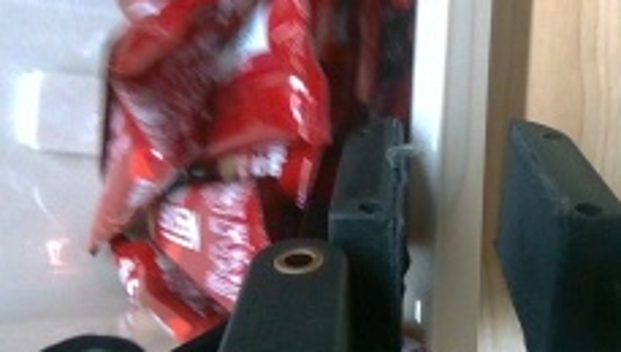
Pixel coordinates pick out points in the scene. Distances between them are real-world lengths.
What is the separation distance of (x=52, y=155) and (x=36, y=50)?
35 millimetres

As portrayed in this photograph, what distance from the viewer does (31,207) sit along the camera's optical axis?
0.20 metres

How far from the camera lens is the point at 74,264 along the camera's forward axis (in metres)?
0.21

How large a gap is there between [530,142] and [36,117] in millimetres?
166

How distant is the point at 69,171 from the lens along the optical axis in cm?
21.0

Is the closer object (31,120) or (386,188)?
(386,188)

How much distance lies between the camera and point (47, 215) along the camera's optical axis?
0.21m

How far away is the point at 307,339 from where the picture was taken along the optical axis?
0.06 m

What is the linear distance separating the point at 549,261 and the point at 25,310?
0.17m

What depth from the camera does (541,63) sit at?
14.7 centimetres

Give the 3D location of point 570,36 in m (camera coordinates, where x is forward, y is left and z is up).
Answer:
(0.140, -0.066, 0.036)

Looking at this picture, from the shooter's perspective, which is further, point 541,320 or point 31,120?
point 31,120

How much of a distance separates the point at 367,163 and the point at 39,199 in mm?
150

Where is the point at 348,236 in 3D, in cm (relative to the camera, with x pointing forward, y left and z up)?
(7.7, -0.5, -0.8)

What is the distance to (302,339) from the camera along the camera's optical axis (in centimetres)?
6.2

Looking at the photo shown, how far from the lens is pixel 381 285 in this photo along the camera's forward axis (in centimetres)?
7.9

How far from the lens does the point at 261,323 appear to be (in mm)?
65

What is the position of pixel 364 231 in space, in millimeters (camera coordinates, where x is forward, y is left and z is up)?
(77, -7, -7)

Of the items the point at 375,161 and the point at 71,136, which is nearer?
the point at 375,161

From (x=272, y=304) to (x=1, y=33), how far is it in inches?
6.61

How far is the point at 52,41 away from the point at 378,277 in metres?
0.17
